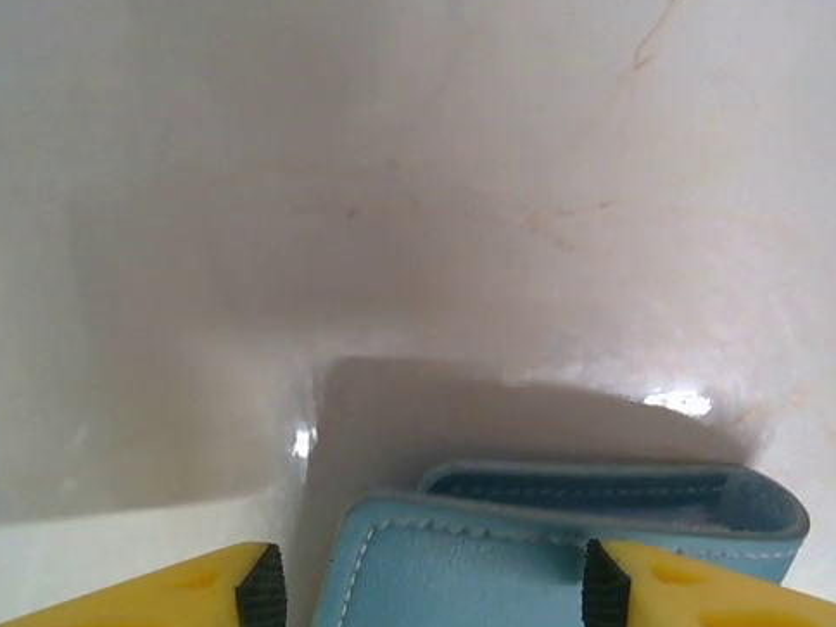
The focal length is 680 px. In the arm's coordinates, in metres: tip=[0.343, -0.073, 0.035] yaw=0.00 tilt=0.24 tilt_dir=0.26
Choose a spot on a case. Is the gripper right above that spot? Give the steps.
Case: pixel (456, 603)
Going straight down, the gripper lands at: (435, 576)
Offset right in the image ≈ 0.002 m
Offset up in the image ≈ -0.002 m
Image right, in the arm's axes = (cos(yaw), sin(yaw)) = (cos(0.00), sin(0.00)) = (1.000, 0.000)
Image up, in the arm's axes = (-sin(yaw), cos(yaw)) = (0.000, 1.000)
Move = offset right × image right + offset up × image up = 0.002 × (1.000, 0.000) + (-0.002) × (0.000, 1.000) = (0.002, -0.002) m
Target = tip + move = (0.343, -0.073) + (0.002, -0.002) = (0.345, -0.075) m
Length of the move = √(0.002² + (-0.002)²) = 0.003 m
Lined up (within 0.02 m)? 0.003 < 0.02, so yes
